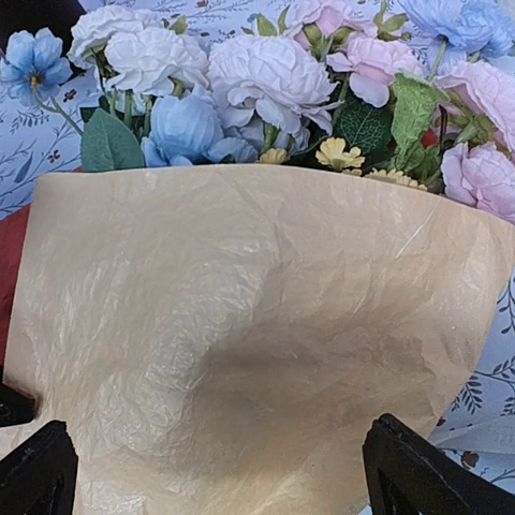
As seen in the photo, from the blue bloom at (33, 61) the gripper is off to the right.
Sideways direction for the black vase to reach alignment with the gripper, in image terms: right.
